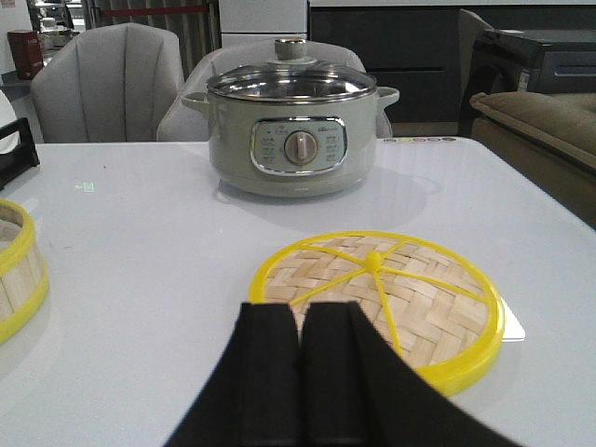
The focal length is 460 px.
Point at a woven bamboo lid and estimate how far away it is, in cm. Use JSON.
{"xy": [435, 307], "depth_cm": 36.7}
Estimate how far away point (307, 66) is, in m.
0.626
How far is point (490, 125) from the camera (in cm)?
156.6
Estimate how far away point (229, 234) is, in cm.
54.4
